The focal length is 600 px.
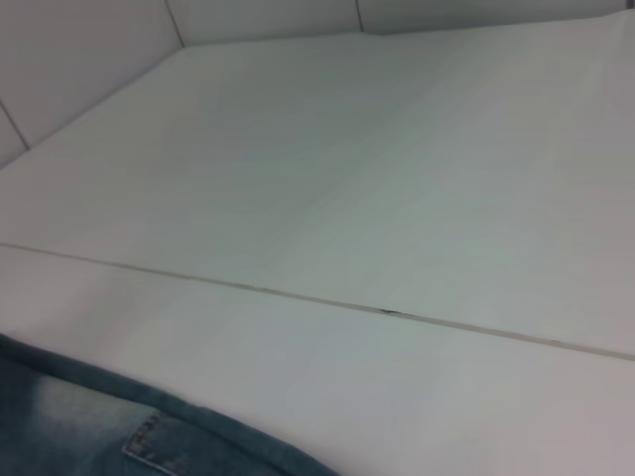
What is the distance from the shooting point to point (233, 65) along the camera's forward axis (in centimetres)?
100.4

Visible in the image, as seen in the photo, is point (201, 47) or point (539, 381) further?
point (201, 47)

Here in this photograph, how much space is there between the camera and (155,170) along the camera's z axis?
2.487 feet

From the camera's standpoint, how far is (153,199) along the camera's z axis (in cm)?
69.3

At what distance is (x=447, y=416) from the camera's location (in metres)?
0.36

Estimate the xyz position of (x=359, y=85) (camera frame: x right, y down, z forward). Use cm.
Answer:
(4.9, -20.5, 80.5)

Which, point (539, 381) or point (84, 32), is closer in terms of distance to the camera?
point (539, 381)

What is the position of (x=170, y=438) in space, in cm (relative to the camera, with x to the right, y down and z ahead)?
(-9.2, 12.1, 36.5)

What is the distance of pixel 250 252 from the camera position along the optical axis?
1.825 ft

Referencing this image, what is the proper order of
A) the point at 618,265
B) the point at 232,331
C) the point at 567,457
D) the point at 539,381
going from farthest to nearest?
the point at 232,331
the point at 618,265
the point at 539,381
the point at 567,457

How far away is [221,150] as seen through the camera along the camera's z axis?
0.75 metres

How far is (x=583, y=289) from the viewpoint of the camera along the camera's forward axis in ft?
1.36

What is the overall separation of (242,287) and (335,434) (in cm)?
18.2

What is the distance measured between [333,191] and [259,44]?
1.838ft

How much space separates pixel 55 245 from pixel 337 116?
36.0 cm

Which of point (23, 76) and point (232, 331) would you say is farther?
point (23, 76)

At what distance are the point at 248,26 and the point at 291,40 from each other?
0.08 metres

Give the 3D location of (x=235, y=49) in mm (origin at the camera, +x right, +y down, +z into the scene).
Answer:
(-156, -339, 1077)

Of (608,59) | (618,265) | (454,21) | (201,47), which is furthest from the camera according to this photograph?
(201,47)

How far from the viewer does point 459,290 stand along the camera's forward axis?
445 mm

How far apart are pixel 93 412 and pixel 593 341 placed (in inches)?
13.00

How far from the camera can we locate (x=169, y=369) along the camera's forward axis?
1.502 ft

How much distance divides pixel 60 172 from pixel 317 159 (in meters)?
0.39
